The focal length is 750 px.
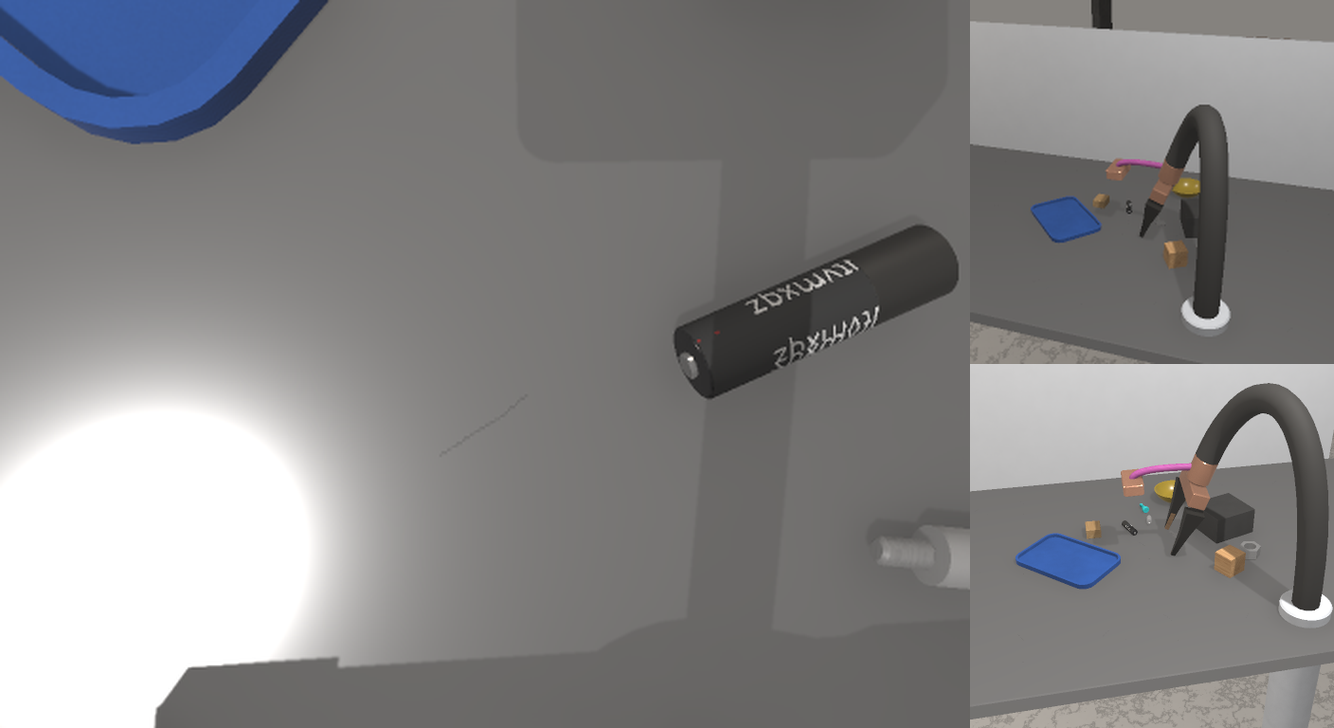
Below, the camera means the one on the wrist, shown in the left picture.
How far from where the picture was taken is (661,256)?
0.14m

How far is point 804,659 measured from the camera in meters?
0.15

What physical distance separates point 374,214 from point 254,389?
0.04 metres

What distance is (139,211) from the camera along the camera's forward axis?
0.432ft

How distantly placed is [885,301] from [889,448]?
0.03 metres

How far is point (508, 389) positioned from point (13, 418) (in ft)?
0.29

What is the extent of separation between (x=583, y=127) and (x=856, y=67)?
0.182ft

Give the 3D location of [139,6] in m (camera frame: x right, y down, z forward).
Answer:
(-0.059, -0.061, 0.127)

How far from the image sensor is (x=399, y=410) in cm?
13.8

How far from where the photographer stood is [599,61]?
139 mm

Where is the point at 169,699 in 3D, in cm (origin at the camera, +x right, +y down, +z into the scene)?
(-5.7, 6.1, 13.6)

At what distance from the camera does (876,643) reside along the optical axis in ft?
0.49

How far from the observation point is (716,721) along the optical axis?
14.7cm

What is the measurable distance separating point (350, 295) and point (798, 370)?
0.287 feet

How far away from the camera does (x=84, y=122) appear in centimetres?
12.1

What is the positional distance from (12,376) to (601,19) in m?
0.12

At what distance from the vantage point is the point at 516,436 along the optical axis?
0.14 meters

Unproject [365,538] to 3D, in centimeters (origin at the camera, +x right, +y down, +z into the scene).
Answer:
(-2.2, 3.2, 13.8)
